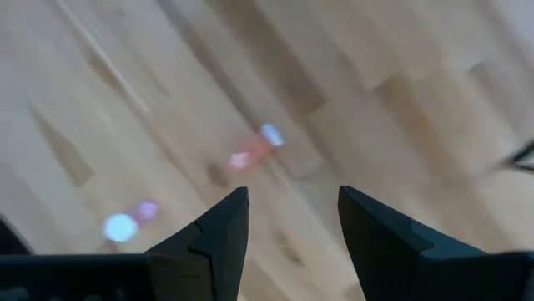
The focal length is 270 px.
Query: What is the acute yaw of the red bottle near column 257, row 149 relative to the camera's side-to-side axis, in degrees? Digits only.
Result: 42
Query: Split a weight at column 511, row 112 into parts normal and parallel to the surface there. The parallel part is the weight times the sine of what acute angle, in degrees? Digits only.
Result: 0
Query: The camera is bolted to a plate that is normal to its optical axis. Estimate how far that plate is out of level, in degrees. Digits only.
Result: 7
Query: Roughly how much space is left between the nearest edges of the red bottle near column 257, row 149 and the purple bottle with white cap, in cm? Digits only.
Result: 9.9
